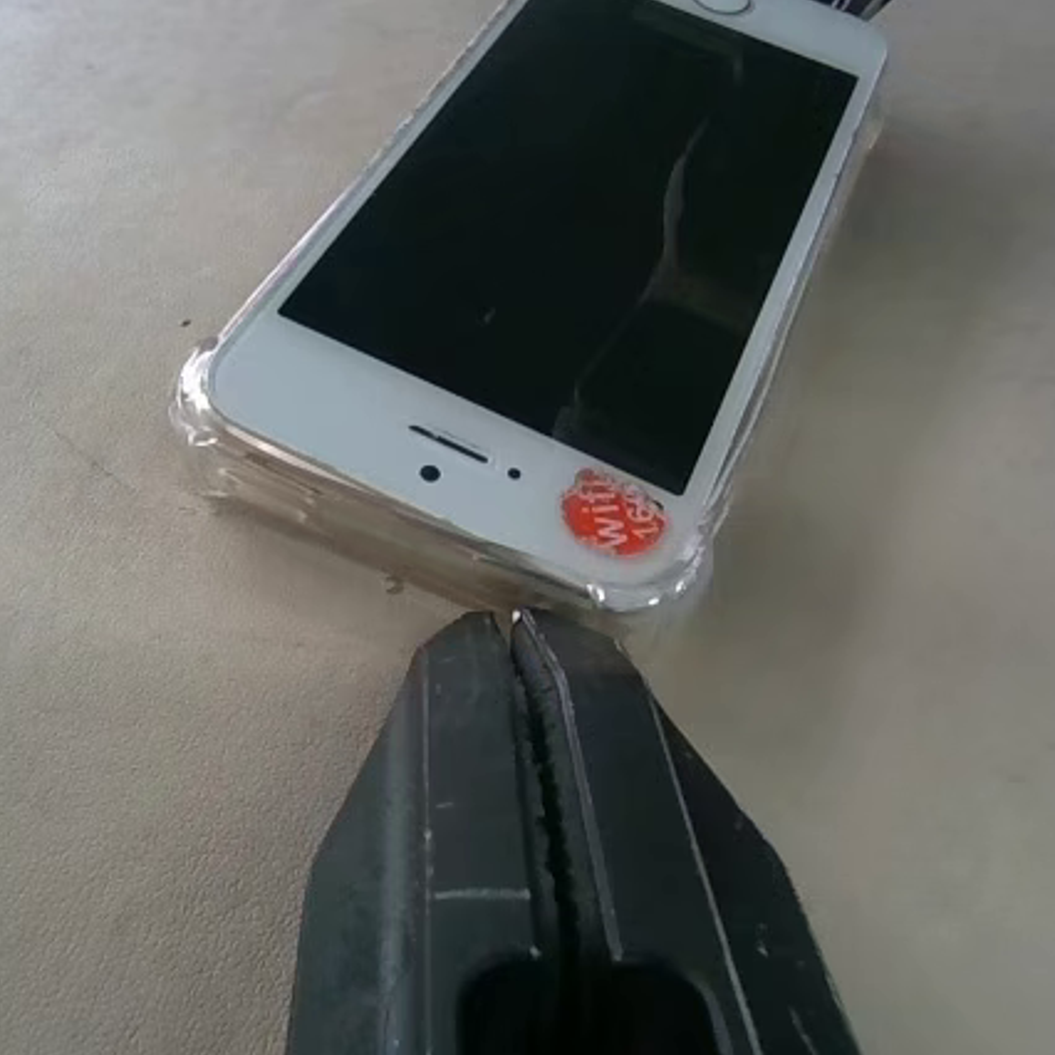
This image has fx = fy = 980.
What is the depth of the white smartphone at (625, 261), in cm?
12.8
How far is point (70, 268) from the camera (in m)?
0.131
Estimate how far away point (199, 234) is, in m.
0.137
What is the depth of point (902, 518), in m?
0.121
